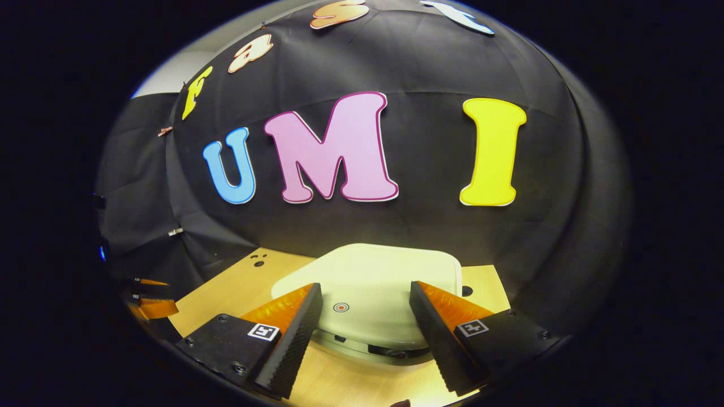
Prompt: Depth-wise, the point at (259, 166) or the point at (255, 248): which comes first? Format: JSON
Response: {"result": "point at (259, 166)"}

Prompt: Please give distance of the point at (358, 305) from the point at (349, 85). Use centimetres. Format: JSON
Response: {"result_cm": 45.1}

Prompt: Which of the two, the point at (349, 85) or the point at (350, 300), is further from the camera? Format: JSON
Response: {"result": "point at (349, 85)"}

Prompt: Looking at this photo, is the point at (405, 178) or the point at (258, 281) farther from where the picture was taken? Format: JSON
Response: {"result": "point at (258, 281)"}

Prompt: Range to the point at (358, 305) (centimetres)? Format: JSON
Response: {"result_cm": 13.8}

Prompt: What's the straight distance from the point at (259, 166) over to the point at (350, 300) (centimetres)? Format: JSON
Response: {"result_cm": 54.1}

